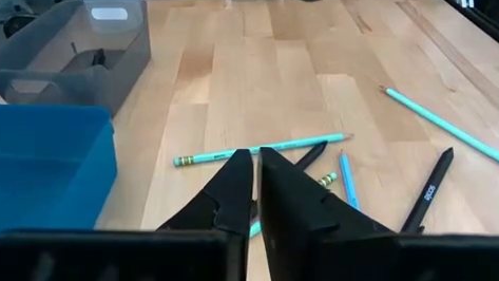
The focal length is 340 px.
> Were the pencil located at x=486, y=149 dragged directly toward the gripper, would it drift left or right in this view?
left
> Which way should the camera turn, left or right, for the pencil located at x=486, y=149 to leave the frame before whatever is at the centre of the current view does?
left
